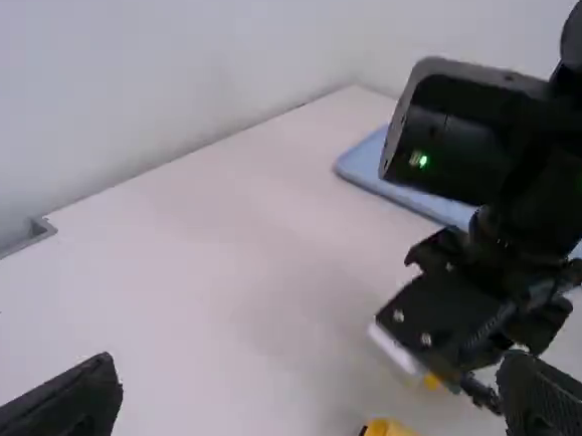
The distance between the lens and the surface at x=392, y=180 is 8 inches.
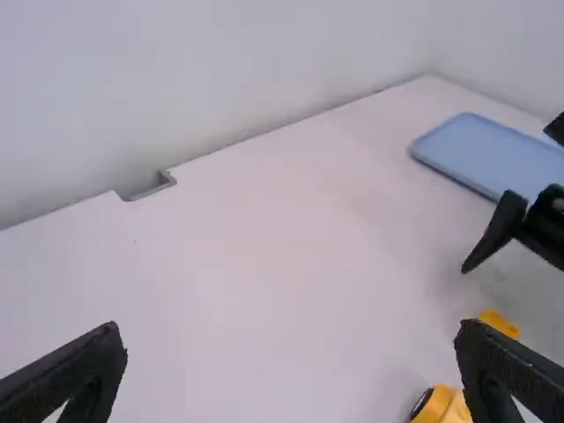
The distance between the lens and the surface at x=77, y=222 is 14 inches.
